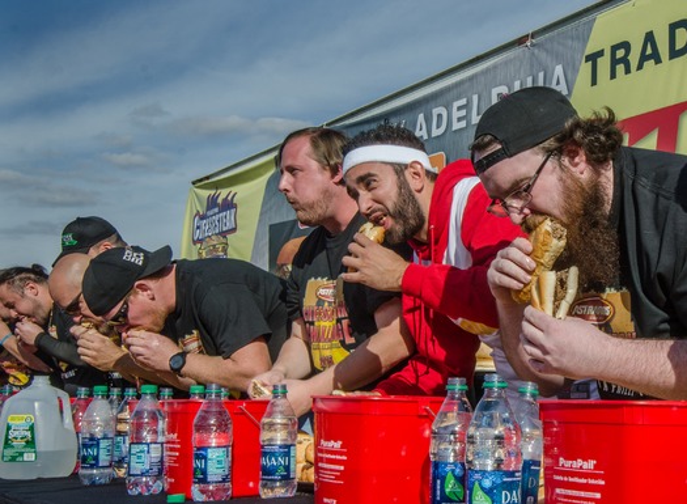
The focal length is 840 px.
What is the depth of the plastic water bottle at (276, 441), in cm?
204.3
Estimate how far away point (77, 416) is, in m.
3.22
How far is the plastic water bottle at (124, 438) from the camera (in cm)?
275.0
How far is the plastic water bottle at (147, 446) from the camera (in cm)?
227.7
